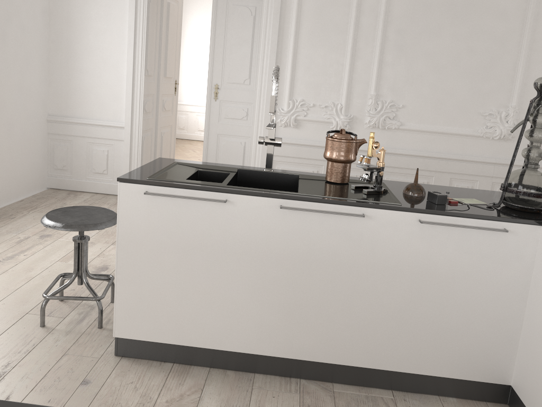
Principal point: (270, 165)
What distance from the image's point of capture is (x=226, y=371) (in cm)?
223

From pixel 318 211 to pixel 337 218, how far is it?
0.34 ft

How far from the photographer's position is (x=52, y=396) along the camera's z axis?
1959 millimetres

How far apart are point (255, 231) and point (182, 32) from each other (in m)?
8.70

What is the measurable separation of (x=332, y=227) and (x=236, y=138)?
11.9 feet

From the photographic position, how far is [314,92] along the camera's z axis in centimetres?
488

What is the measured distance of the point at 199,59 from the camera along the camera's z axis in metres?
10.1

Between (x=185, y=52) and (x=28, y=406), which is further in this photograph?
(x=185, y=52)

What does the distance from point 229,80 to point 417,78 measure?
2110 mm

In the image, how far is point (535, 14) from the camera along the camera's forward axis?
15.1 feet

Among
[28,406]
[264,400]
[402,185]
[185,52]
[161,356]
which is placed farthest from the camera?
[185,52]

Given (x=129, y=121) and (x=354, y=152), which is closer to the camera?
(x=354, y=152)

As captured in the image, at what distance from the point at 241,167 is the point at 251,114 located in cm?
294

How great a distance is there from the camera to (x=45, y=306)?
2.46m

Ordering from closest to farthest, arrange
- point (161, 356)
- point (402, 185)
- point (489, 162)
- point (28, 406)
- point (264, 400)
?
point (28, 406)
point (264, 400)
point (161, 356)
point (402, 185)
point (489, 162)

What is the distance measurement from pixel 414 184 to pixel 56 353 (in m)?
1.93

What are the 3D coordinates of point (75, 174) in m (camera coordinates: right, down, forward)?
(-2.17, 0.09, 5.20)

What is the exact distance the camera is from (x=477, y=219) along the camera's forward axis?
2044 millimetres

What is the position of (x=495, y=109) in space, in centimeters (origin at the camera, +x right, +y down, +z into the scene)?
(229, -58, 477)

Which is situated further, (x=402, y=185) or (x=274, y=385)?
(x=402, y=185)

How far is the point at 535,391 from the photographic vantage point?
6.39 feet

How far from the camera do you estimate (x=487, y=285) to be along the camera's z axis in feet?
6.83

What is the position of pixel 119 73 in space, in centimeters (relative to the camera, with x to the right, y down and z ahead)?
(-162, -99, 500)
